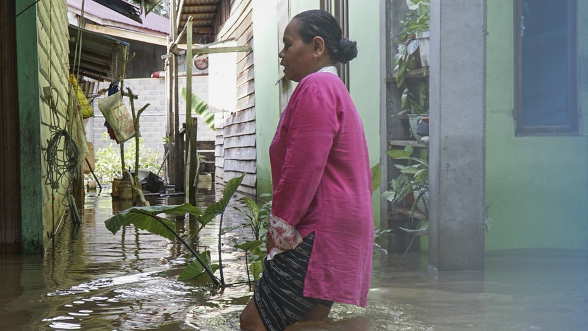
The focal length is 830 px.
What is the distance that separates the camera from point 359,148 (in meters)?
3.67

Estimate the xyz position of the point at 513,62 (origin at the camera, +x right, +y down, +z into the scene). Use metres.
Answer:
(1.68, -0.79, 6.60)

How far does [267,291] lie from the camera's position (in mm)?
3677

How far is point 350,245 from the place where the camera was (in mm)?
3637

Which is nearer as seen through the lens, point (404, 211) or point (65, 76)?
point (404, 211)

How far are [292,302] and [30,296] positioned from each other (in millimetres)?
1900

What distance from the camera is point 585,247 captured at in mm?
6489

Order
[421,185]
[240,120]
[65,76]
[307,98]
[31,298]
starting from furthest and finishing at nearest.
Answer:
1. [240,120]
2. [65,76]
3. [421,185]
4. [31,298]
5. [307,98]

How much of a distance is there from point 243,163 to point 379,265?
10.4 m

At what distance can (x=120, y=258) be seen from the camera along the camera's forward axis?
261 inches

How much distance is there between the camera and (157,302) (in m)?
4.62

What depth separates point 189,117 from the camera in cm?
1184

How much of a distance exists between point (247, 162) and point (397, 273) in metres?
10.3

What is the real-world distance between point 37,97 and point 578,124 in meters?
4.31

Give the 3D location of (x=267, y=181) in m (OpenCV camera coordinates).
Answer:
(-0.44, 0.26, 13.63)

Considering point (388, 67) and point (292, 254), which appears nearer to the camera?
point (292, 254)

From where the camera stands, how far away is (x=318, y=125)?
3.51m

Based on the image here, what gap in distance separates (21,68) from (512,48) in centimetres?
394

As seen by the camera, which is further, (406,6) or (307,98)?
(406,6)

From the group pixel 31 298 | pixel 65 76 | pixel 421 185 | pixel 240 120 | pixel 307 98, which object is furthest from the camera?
pixel 240 120

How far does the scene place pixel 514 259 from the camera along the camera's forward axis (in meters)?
6.20

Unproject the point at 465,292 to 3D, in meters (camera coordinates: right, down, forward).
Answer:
(0.99, 0.74, 4.93)

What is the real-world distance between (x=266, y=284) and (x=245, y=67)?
509 inches
